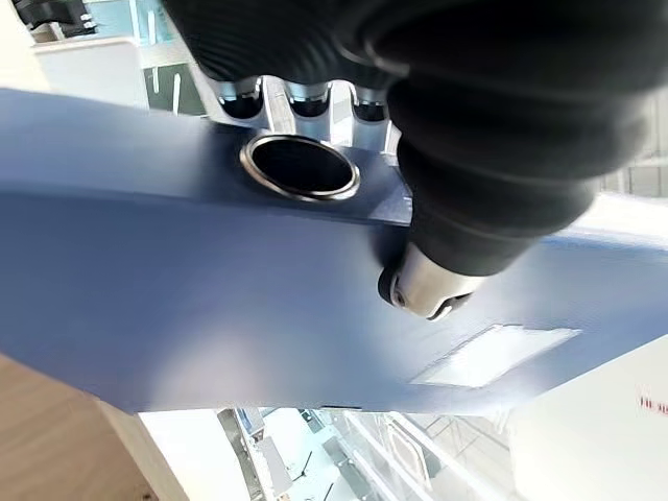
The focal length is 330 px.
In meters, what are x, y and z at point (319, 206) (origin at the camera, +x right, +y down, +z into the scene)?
(-0.006, -0.018, 0.095)

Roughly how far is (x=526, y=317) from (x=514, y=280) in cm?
4.4

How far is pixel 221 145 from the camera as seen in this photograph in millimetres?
101

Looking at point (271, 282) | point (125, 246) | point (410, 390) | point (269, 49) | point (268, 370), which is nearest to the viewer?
point (269, 49)

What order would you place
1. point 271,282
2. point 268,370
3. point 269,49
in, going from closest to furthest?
1. point 269,49
2. point 271,282
3. point 268,370

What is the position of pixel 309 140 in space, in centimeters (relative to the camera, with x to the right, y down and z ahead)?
(-1.1, -4.3, 11.0)

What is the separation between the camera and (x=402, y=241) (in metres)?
0.11

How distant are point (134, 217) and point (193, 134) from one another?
3.3 cm

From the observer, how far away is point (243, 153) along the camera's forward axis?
0.10m

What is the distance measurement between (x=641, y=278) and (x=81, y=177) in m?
0.22

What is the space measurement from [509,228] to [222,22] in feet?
0.23

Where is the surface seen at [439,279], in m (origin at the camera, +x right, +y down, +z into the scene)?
(0.026, 0.003, 0.087)

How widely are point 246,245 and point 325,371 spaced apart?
4.43 inches

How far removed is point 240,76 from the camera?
8.5 centimetres

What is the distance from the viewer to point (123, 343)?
0.446 ft

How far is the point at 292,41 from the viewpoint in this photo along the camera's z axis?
2.72 inches

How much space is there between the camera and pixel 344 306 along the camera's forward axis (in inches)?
5.27

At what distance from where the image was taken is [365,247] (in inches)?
4.15

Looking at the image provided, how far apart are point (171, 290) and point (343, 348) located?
8.7 cm

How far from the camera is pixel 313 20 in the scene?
63 mm

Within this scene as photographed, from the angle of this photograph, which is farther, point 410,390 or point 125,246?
point 410,390

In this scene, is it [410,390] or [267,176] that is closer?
[267,176]

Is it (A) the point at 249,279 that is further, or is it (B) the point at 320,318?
(B) the point at 320,318
